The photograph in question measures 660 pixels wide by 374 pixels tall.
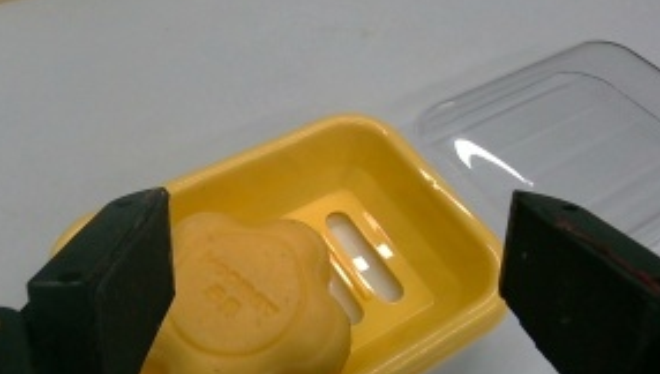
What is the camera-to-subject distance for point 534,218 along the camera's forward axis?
3.52 inches

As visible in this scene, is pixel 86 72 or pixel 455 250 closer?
pixel 455 250

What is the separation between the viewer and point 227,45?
0.27 meters

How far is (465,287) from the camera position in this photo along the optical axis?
0.556ft

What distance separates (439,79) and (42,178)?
19.6 cm

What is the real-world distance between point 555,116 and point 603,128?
0.02 metres

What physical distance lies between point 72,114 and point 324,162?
12.6 centimetres

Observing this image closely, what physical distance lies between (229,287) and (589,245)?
88 mm

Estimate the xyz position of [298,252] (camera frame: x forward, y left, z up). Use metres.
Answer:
(0.143, 0.009, -0.019)

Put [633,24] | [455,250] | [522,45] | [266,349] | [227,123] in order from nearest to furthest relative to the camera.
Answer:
[266,349] < [455,250] < [227,123] < [522,45] < [633,24]

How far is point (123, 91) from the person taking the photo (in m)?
0.24

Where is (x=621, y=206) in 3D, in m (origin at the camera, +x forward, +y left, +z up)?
(0.225, -0.125, -0.009)

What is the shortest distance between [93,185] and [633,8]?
0.33 meters

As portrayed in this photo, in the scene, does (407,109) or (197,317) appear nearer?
(197,317)

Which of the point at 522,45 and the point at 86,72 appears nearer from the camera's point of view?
the point at 86,72

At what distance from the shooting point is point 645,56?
0.29 metres

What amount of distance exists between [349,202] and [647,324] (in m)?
0.14

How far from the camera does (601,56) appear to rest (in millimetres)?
289

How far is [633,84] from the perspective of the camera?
10.89 inches

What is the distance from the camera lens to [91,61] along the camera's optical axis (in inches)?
9.86

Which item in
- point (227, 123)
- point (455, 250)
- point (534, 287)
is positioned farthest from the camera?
point (227, 123)

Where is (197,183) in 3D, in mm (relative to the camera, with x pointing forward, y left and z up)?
(166, 45, 1)

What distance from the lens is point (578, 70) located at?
0.919ft
